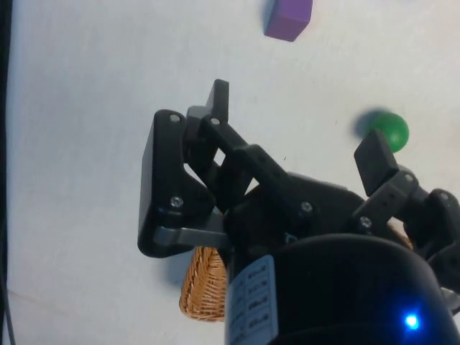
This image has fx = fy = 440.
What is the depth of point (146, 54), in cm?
41.2
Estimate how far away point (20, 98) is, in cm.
43.3
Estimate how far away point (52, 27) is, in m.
0.392
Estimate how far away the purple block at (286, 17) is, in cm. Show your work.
Actual size ~ 3.3 cm
Opposite edges: (271, 14), (308, 22)
Size in the image = sqrt((308 - 271)**2 + (22 - 14)**2) = 38 px
Depth = focal length * actual size / size in the image = 440 * 3.3 / 38 = 38.2 cm
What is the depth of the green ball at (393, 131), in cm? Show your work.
Actual size ~ 4.1 cm
Opposite edges: (376, 116), (406, 143)
Size in the image = sqrt((406 - 376)**2 + (143 - 116)**2) = 40 px
Depth = focal length * actual size / size in the image = 440 * 4.1 / 40 = 45.1 cm
